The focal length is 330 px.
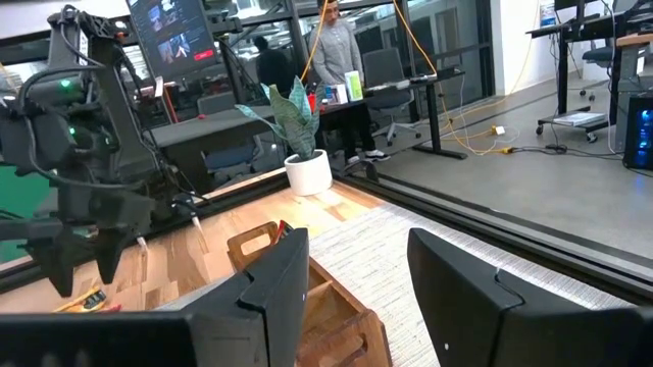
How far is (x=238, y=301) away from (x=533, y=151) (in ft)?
10.86

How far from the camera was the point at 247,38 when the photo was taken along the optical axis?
346.9 cm

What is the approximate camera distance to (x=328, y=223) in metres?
0.57

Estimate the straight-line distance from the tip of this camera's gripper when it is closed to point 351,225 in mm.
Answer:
433

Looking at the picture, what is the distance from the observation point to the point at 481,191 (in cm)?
237.0

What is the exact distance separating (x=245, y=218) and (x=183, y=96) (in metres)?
3.05

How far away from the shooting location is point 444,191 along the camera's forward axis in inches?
98.41

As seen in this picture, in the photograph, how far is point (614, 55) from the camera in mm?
2246

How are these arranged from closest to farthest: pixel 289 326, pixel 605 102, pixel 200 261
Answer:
pixel 289 326 < pixel 200 261 < pixel 605 102

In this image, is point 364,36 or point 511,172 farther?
point 364,36

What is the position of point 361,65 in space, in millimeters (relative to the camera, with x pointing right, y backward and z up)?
(242, -2753, 989)

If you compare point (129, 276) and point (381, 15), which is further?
point (381, 15)

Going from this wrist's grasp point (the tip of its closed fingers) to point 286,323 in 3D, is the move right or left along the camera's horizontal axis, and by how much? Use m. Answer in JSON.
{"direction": "left", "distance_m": 0.021}

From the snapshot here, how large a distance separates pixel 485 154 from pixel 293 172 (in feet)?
9.03

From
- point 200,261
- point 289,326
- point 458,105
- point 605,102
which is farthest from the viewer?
point 458,105

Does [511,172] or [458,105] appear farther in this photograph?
[458,105]

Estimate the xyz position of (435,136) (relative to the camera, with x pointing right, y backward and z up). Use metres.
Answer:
(1.008, -3.260, 0.478)

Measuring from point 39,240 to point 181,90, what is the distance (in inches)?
129.16

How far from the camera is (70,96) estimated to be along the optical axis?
1.312 ft

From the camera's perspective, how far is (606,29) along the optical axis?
2285 millimetres

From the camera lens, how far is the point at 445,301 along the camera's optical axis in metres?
0.08

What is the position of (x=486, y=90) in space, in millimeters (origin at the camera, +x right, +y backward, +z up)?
(2114, -4546, 1302)

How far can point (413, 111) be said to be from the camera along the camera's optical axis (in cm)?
436.3

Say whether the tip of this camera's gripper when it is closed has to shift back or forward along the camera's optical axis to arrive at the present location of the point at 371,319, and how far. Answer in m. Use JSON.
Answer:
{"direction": "forward", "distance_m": 0.141}

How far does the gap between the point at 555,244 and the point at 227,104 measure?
2.52 metres

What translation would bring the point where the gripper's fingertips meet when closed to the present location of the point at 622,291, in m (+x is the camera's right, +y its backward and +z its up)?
(0.251, -0.187, -0.078)

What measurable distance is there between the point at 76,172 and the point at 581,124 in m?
3.43
